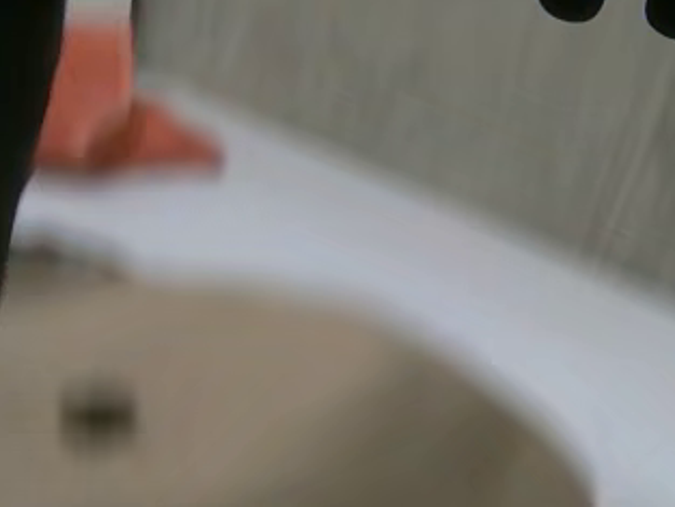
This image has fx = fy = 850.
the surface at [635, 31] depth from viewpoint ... 618mm
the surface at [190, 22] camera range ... 912mm
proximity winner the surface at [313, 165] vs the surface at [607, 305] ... the surface at [607, 305]
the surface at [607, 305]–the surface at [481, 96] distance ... 212mm
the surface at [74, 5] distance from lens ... 888mm
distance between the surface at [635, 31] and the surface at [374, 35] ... 238mm
